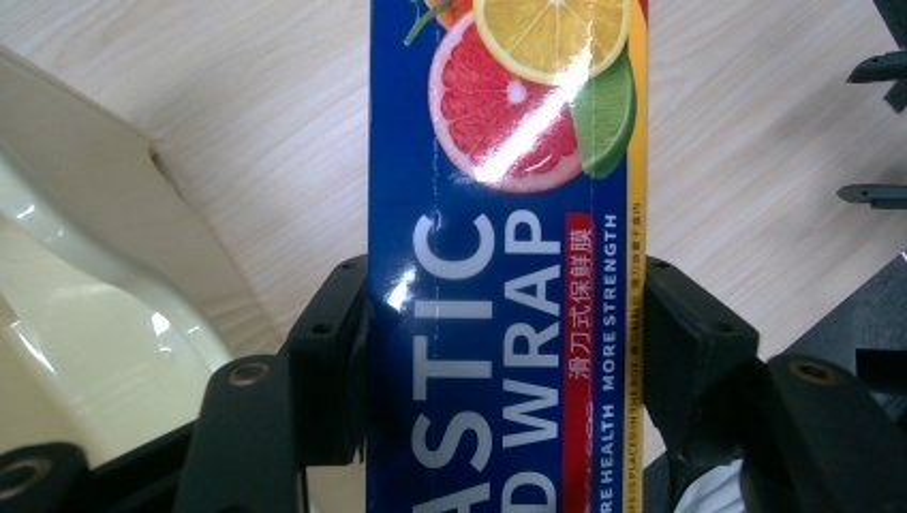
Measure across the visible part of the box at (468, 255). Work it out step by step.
Actual span ≈ 5.1 cm
Opposite edges: (370, 254), (642, 258)
Apparent span = √((642 − 370)² + (258 − 254)²) = 272 px
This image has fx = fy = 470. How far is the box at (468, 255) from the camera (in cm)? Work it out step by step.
Depth = focal length × actual span ÷ apparent span = 470 × 5.1 ÷ 272 = 8.8 cm
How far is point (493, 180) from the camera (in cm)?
8.6
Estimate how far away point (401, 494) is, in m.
0.085
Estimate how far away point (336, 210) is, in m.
0.330
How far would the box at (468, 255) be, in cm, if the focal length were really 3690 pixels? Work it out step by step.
Depth = focal length × actual span ÷ apparent span = 3690 × 5.1 ÷ 272 = 69.2 cm
